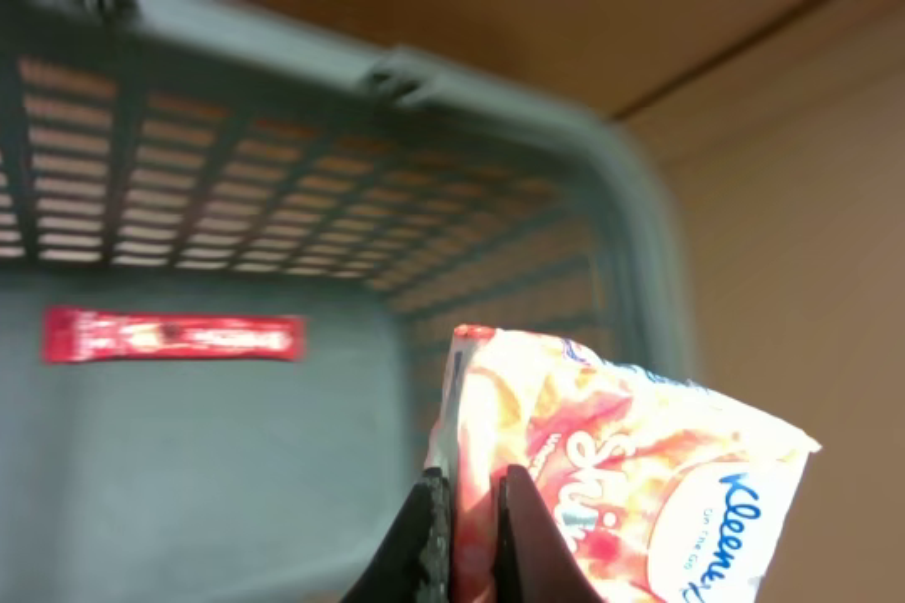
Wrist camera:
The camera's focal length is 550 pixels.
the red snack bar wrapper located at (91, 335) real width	0.030 m
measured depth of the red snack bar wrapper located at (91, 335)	0.338 m
